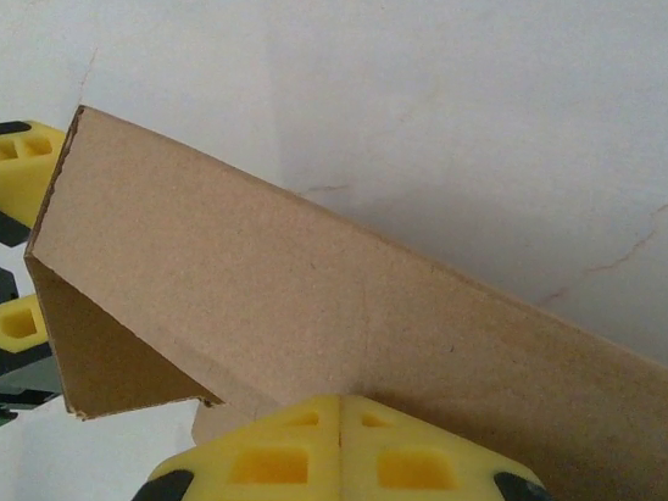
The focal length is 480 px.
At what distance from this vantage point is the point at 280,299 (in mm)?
106

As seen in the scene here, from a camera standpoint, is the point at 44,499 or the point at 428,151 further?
the point at 44,499

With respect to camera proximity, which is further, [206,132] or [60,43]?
[60,43]

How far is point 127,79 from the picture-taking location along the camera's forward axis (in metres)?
0.375

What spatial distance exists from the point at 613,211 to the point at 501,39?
0.096 meters

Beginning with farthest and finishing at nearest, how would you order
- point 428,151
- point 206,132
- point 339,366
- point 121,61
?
point 121,61, point 206,132, point 428,151, point 339,366

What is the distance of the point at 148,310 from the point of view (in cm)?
12.3

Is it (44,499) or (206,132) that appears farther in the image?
(44,499)

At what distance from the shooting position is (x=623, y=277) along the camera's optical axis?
20.4 centimetres

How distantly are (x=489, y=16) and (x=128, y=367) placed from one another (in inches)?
8.68

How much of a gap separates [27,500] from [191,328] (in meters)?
0.510

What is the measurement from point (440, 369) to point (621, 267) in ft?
0.512

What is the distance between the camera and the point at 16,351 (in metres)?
0.163

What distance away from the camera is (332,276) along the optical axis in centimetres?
10.1

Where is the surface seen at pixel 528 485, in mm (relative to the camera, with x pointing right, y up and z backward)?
(25, -30, -61)

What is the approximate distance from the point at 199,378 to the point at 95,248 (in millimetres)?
51

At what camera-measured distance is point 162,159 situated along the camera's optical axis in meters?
0.127

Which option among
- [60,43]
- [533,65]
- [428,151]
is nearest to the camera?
[533,65]

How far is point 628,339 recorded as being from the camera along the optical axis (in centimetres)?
20.3

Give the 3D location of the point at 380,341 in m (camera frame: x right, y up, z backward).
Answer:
(0.009, -0.018, -0.094)

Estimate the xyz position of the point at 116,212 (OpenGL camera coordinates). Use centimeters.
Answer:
(-6.0, 1.0, -13.2)

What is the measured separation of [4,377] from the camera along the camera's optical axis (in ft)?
0.527

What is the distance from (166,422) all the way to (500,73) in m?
0.328
